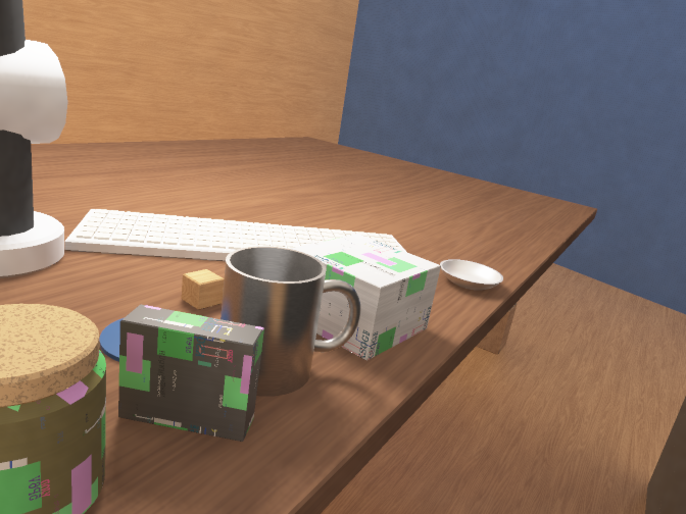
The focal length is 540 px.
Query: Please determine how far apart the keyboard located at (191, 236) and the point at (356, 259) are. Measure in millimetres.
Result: 263 mm.
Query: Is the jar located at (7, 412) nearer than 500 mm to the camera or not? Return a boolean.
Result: True
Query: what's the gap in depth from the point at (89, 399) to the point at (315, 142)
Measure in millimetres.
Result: 1524 mm.
